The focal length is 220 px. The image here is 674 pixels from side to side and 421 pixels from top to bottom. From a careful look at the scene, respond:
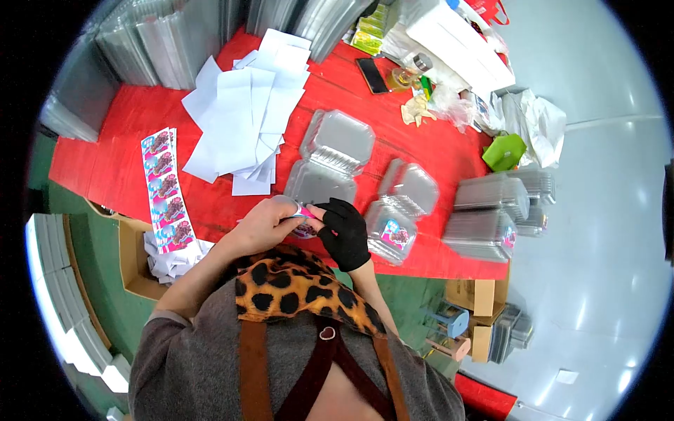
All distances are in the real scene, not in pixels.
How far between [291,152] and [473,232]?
0.66m

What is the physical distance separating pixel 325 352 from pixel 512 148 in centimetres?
128.4

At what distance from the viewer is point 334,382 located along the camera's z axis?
152 mm

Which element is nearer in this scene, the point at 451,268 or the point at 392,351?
the point at 392,351

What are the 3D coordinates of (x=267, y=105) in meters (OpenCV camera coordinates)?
(-0.236, -0.302, 0.514)

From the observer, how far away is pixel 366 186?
0.66 m

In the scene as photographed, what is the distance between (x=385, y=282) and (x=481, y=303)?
1.11m

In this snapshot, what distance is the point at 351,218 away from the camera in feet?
1.18

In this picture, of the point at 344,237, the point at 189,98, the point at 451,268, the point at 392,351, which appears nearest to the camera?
the point at 392,351

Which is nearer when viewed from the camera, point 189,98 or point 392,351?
point 392,351

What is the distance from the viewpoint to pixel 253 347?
154 mm

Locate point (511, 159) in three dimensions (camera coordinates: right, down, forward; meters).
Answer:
(0.930, -0.311, 0.967)

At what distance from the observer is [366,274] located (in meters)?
0.38

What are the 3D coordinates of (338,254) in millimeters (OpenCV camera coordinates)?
(-23, 70, 363)

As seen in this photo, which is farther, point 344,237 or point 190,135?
point 190,135

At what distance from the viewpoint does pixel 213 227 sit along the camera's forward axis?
0.46 meters

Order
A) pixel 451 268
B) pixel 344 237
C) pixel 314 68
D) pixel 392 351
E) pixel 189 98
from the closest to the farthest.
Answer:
pixel 392 351 → pixel 344 237 → pixel 189 98 → pixel 314 68 → pixel 451 268

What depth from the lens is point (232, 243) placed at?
285 mm

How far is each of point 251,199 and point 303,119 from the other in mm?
270

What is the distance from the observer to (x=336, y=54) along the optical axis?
2.044 ft

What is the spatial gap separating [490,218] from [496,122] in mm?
734

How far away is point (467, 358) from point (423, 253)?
13.570 feet

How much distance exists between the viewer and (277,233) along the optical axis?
12.45 inches
